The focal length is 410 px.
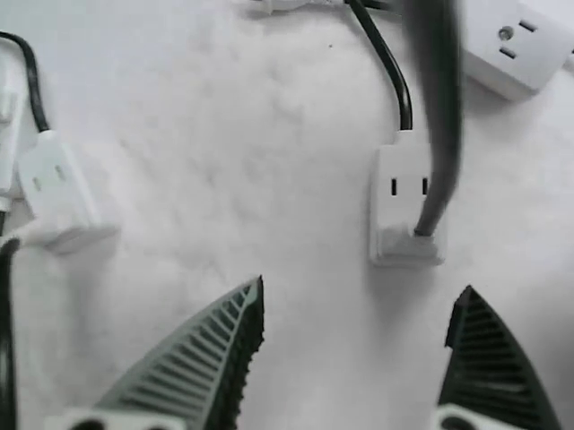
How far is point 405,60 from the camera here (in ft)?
0.560

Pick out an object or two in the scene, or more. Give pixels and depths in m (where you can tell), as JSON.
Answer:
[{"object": "blurred dark cable", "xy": [439, 107]}, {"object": "two-slot socket", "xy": [405, 210], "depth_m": 0.160}, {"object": "three-hole outlet", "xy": [515, 46], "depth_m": 0.159}]

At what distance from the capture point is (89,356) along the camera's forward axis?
18.7cm

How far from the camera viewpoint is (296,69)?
0.177 m

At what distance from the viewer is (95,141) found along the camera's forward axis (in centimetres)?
18.9

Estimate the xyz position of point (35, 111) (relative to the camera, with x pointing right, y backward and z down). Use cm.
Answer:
(-11.1, -18.7, -4.5)

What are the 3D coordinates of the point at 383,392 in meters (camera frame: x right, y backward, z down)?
(0.043, -0.169, 0.075)

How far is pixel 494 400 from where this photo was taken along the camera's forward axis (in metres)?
0.083

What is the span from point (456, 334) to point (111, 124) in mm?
165

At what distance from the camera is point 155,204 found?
184mm

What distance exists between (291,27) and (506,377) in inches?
6.00

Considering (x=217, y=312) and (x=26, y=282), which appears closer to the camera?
(x=217, y=312)

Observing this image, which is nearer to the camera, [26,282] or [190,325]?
[190,325]

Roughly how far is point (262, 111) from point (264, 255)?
0.063m

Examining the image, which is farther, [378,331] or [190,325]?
[378,331]

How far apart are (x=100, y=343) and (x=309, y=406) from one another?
0.098 m

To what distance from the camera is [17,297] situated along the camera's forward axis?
19.4 cm

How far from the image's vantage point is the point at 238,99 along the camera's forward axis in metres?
0.180
